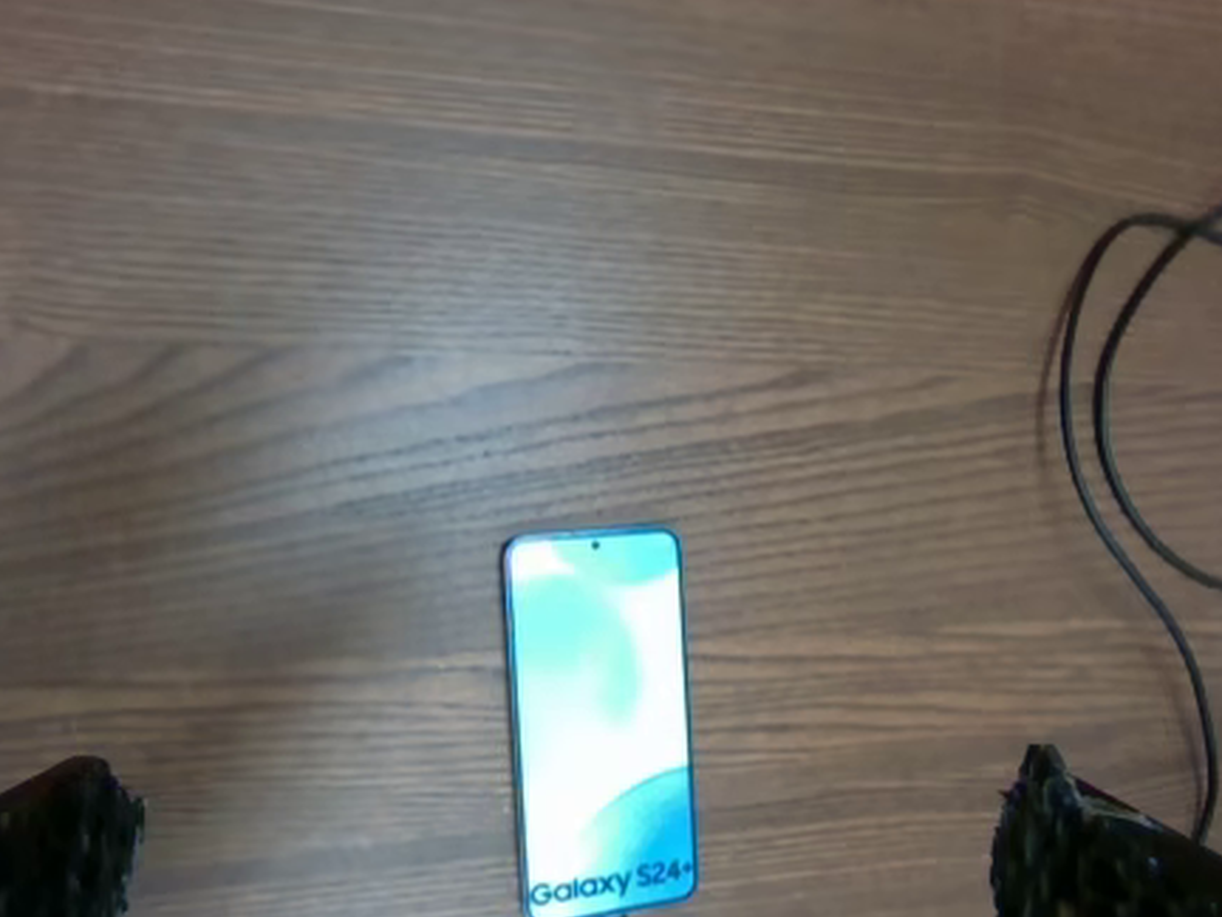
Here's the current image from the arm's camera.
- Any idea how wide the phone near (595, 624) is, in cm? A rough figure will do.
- about 7 cm
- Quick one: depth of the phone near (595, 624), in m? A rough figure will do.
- about 0.38 m
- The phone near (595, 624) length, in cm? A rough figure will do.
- about 16 cm
